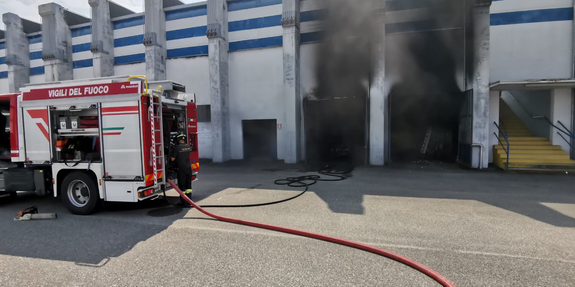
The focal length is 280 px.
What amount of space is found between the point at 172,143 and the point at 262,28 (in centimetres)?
987

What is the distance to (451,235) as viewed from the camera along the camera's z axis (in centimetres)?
441

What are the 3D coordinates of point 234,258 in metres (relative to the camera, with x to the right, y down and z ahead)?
(-0.70, 1.50, 3.70)

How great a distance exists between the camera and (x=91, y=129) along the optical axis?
570cm

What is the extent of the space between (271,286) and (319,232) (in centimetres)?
166

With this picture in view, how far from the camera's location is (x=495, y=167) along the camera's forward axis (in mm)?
11203

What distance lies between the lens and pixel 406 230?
465 cm

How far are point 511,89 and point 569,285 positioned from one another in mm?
10993

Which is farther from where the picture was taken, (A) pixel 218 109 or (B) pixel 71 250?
(A) pixel 218 109

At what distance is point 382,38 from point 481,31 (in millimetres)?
3611

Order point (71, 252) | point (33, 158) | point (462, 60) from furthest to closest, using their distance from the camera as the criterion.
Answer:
point (462, 60)
point (33, 158)
point (71, 252)

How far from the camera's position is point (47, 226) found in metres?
5.07

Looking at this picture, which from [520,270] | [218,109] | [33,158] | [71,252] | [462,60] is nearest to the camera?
[520,270]

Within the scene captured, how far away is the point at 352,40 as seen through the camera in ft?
42.1

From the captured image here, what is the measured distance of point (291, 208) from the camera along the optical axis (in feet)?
19.6

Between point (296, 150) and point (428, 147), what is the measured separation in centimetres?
722

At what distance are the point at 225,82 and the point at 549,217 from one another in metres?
13.3

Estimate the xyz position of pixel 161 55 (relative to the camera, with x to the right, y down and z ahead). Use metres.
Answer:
(-6.98, -4.89, 15.66)

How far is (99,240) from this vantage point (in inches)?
174

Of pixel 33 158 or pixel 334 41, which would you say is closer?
pixel 33 158

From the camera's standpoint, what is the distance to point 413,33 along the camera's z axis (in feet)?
40.8

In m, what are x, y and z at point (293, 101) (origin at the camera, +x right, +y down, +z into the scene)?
(0.28, -1.93, 13.09)

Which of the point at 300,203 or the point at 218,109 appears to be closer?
the point at 300,203
